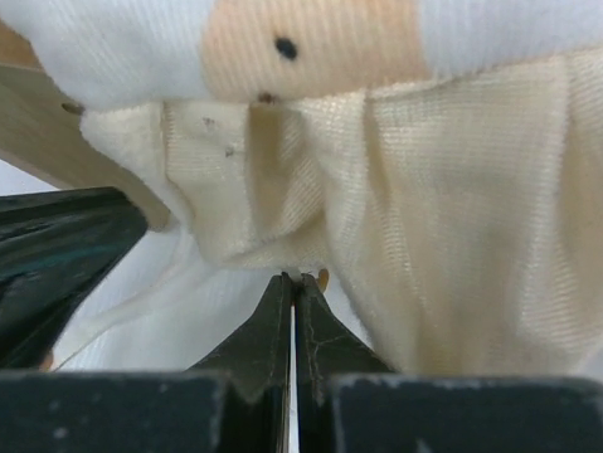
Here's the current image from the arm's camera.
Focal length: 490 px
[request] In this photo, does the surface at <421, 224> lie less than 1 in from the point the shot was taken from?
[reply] no
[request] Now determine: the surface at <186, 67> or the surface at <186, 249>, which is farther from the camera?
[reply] the surface at <186, 249>
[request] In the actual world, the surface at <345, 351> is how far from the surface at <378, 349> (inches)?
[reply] 0.2 in
